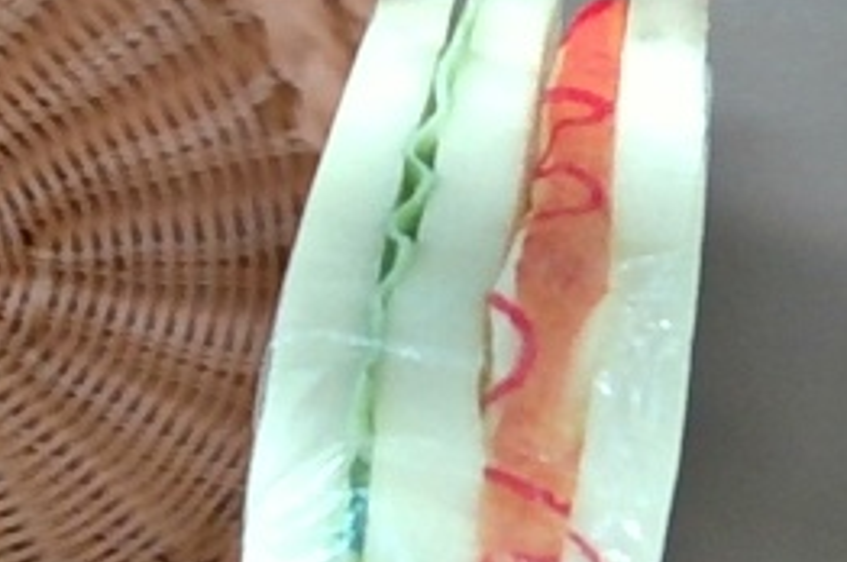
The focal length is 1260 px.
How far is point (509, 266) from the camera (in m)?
0.141
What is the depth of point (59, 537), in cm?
32.8
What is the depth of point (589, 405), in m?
0.136
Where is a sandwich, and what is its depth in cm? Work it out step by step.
Location: (486, 415)
Opposite edges: (245, 496), (658, 554)
Size in pixels = √((658 − 245)² + (554 − 496)²) = 417 px
Actual size ≈ 4.6 cm
Distance = focal length × actual size / size in pixels = 1260 × 4.6 / 417 = 13.9 cm
